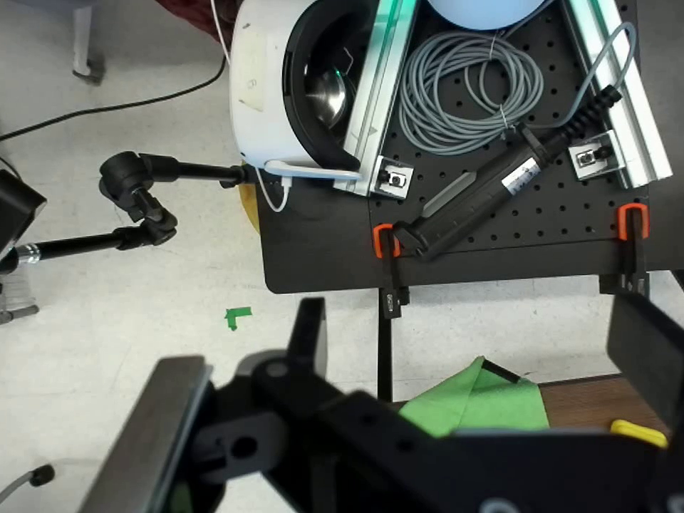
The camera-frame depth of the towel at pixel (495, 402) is 61.0 centimeters.
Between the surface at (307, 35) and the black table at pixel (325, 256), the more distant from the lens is the black table at pixel (325, 256).
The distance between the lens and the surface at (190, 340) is 153.6 centimeters.
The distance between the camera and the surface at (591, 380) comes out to 58.6 centimeters.
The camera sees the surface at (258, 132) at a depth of 56.1 centimeters.
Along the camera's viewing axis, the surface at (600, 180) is 57.6 centimeters out.
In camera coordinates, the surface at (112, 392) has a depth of 161.4 centimeters.
